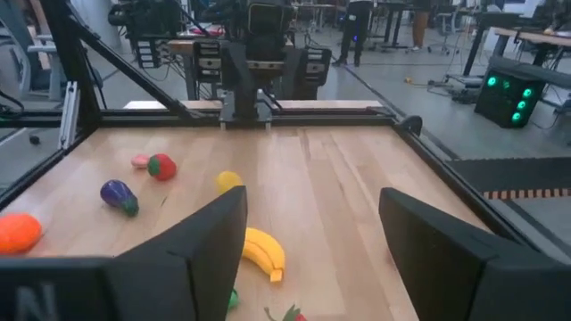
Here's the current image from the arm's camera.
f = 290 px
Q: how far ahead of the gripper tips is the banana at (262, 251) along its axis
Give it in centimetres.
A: 18.4 centimetres
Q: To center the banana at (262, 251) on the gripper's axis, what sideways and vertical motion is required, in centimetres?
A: 3.6 centimetres to the left and 16.5 centimetres down
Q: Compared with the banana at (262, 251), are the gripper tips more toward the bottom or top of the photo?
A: top
